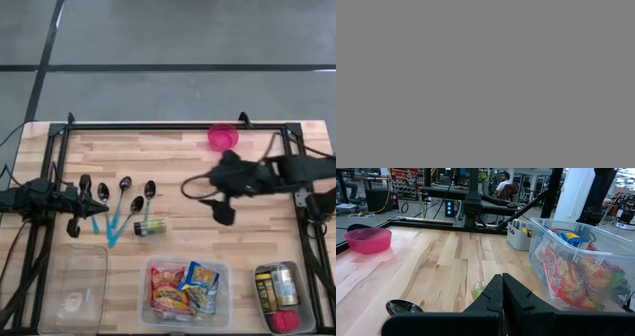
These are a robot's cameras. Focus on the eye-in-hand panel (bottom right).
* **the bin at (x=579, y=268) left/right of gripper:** Right
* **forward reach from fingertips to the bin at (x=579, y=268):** 154 millimeters
